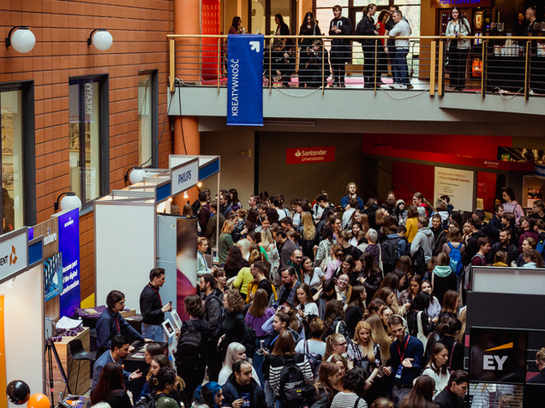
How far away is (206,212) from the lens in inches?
607

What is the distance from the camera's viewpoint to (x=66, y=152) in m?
13.2

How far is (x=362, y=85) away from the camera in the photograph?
60.9ft

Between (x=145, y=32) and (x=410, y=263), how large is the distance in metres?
8.27

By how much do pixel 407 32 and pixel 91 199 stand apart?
7.79m

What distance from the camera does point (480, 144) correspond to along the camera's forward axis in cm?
2214

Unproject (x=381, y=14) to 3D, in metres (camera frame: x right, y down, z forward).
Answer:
(2.62, -4.56, 20.96)

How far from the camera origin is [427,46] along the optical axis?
26774 mm

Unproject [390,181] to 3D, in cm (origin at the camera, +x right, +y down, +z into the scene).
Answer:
(345, -65, 2537)

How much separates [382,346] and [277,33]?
14.9 metres

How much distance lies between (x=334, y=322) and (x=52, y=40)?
6.42 metres

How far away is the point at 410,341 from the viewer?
831 cm

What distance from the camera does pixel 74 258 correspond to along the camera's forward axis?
11276 mm

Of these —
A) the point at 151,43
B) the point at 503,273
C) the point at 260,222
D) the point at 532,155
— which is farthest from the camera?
the point at 532,155

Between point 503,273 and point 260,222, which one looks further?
point 260,222

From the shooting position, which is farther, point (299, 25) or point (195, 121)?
point (299, 25)

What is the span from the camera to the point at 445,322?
27.8ft

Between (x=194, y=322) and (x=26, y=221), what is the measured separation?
12.9ft

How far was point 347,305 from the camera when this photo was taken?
10.00 meters

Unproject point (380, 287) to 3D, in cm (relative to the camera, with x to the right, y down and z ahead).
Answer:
(125, 98, 1002)

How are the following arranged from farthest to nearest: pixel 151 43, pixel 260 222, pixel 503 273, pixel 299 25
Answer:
pixel 299 25, pixel 151 43, pixel 260 222, pixel 503 273

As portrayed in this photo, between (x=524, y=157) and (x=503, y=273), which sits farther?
(x=524, y=157)

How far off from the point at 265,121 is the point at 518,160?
6364mm
